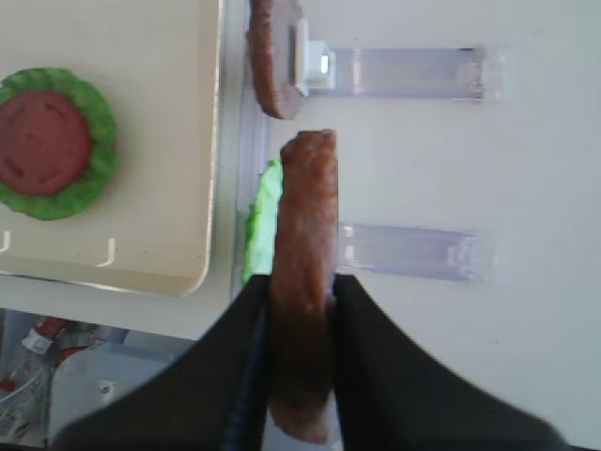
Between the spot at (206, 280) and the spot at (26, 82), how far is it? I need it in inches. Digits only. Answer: 8.2
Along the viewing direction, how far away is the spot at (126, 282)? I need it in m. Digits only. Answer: 0.360
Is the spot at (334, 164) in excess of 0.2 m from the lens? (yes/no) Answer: No.
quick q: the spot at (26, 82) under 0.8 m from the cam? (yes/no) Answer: Yes.
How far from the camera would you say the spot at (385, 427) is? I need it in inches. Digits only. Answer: 2.2
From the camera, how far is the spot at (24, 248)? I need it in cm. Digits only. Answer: 38.8
